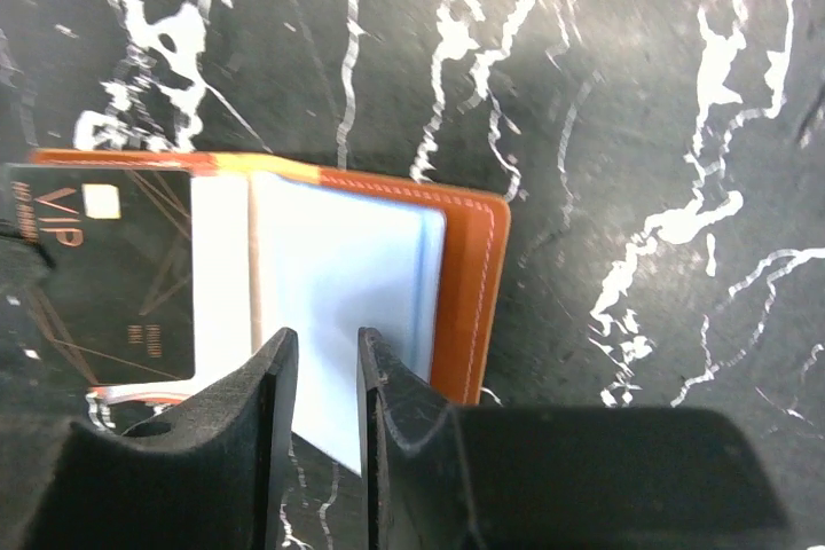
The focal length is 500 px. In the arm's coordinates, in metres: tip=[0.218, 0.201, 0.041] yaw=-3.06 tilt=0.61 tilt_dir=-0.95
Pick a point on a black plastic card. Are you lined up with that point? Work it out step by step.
Black plastic card: pixel (110, 287)
Going straight down, the gripper lands at: (342, 316)
Gap right in the image: about -0.079 m
Gap up in the image: about 0.007 m
Image right, in the arm's axes = (cos(yaw), sin(yaw)) = (cos(-3.06), sin(-3.06)) = (-0.997, -0.082)
Image up, in the arm's axes = (-sin(yaw), cos(yaw)) = (0.082, -0.997)
Move = gap right * image right + gap up * image up = -0.079 * (-0.997, -0.082) + 0.007 * (0.082, -0.997) = (0.079, -0.001) m
Goal = tip + move = (0.218, 0.201) + (0.079, -0.001) = (0.297, 0.200) m
Length of the move = sqrt(0.079^2 + (-0.001)^2) = 0.079 m
Lined up (within 0.02 m)? 0.079 >= 0.02, so no
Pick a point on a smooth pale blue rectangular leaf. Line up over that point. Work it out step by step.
Smooth pale blue rectangular leaf: pixel (345, 275)
Going straight down, the gripper lands at: (342, 316)
Gap right in the image: about 0.001 m
Gap up in the image: about 0.015 m
Image right, in the arm's axes = (cos(yaw), sin(yaw)) = (cos(-3.06), sin(-3.06)) = (-0.997, -0.082)
Image up, in the arm's axes = (-sin(yaw), cos(yaw)) = (0.082, -0.997)
Move = gap right * image right + gap up * image up = 0.001 * (-0.997, -0.082) + 0.015 * (0.082, -0.997) = (0.000, -0.015) m
Goal = tip + move = (0.218, 0.201) + (0.000, -0.015) = (0.218, 0.186) m
Length of the move = sqrt(0.000^2 + (-0.015)^2) = 0.015 m
Lined up to begin with (within 0.02 m)? 0.015 < 0.02, so yes
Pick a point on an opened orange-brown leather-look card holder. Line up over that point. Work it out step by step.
Opened orange-brown leather-look card holder: pixel (471, 287)
Going straight down, the gripper lands at: (342, 316)
Gap right in the image: about 0.039 m
Gap up in the image: about 0.012 m
Image right, in the arm's axes = (cos(yaw), sin(yaw)) = (cos(-3.06), sin(-3.06)) = (-0.997, -0.082)
Image up, in the arm's axes = (-sin(yaw), cos(yaw)) = (0.082, -0.997)
Move = gap right * image right + gap up * image up = 0.039 * (-0.997, -0.082) + 0.012 * (0.082, -0.997) = (-0.038, -0.015) m
Goal = tip + move = (0.218, 0.201) + (-0.038, -0.015) = (0.180, 0.186) m
Length of the move = sqrt((-0.038)^2 + (-0.015)^2) = 0.041 m
Lined up to begin with (within 0.02 m)? 0.041 >= 0.02, so no
